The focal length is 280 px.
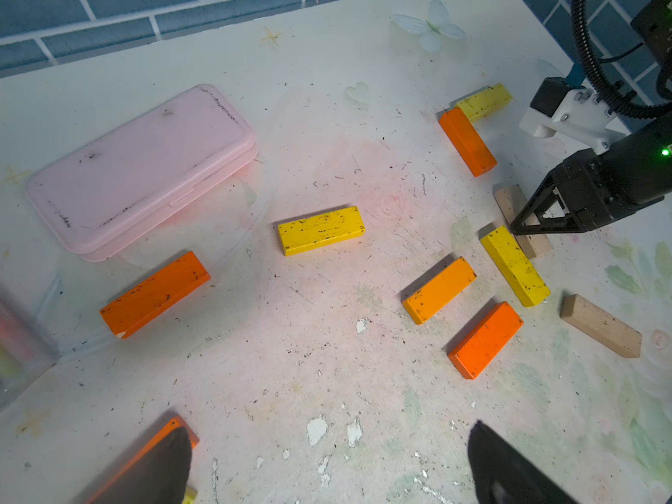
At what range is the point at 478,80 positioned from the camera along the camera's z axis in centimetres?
43.2

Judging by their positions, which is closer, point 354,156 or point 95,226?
point 95,226

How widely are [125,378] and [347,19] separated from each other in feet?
1.61

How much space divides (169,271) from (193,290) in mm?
27

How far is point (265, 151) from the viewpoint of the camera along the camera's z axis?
32.8 centimetres

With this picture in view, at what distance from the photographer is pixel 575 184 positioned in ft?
0.87

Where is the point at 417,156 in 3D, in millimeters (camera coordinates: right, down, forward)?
(103, -111, 366)

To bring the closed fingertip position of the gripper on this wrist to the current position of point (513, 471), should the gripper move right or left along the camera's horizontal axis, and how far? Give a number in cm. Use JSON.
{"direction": "right", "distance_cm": 4.6}

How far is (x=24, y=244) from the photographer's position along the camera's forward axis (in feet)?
0.83

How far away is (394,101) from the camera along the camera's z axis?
1.273 ft

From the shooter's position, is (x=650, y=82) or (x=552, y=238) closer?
(x=552, y=238)

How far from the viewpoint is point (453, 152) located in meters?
0.38

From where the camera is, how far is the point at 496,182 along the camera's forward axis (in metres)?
0.38

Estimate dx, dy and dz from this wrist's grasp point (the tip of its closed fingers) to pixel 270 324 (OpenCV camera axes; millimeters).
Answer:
(-62, 11, 177)

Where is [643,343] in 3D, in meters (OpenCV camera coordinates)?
(0.373, 0.104, 0.346)

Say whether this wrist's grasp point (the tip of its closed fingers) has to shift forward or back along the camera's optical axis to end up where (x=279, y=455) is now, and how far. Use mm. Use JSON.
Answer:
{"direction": "forward", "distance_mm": 145}

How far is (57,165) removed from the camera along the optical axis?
252mm

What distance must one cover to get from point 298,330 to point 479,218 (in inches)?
9.99

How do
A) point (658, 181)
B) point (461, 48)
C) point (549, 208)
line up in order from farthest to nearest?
1. point (461, 48)
2. point (549, 208)
3. point (658, 181)

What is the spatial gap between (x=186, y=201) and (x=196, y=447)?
0.694 feet

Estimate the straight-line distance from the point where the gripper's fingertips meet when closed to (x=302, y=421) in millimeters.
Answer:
182

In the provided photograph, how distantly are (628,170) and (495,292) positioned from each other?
5.83 inches

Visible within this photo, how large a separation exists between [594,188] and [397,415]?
0.26 meters

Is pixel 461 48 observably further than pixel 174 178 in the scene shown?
Yes

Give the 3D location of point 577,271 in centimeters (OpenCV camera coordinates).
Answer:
(30.2, 2.3, 36.0)

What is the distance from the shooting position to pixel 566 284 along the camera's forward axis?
35.0 cm

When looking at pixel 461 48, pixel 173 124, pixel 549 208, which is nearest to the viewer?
pixel 173 124
